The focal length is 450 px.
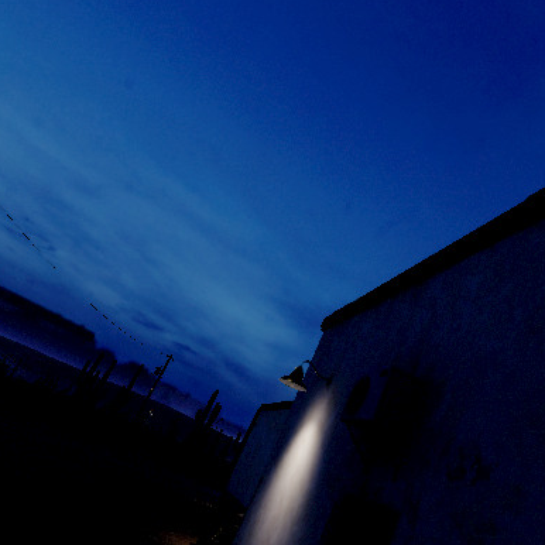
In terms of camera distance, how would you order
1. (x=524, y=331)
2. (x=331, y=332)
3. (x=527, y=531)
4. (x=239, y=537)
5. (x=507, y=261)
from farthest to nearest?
(x=331, y=332)
(x=239, y=537)
(x=507, y=261)
(x=524, y=331)
(x=527, y=531)

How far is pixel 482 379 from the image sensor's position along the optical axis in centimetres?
327

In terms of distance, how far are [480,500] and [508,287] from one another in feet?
5.74

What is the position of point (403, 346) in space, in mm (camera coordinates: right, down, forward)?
(1506, 857, 4953)

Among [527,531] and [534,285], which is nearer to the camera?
[527,531]

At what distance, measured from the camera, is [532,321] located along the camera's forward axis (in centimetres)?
304

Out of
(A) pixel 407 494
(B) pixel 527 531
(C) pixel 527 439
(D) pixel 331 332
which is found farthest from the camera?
(D) pixel 331 332

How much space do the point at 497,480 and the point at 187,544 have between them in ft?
31.1

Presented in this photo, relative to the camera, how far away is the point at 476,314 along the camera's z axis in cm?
382

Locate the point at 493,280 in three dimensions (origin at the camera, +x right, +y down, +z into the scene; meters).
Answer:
(2.01, 0.07, 3.84)

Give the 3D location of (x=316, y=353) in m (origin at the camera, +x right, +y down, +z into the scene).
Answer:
(0.88, 1.55, 8.41)

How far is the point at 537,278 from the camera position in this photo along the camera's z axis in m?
3.25

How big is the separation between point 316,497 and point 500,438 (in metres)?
2.94

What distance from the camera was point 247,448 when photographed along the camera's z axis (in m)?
17.6

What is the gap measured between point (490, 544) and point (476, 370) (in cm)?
133

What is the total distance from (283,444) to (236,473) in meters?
10.9

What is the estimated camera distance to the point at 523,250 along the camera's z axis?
363 centimetres

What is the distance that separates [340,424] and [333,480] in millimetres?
788

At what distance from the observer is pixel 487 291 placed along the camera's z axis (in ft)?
12.6

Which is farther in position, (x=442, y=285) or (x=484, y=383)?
(x=442, y=285)

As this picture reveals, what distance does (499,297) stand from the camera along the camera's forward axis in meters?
3.62

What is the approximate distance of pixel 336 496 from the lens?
4621 millimetres

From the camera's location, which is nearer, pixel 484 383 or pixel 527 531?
pixel 527 531
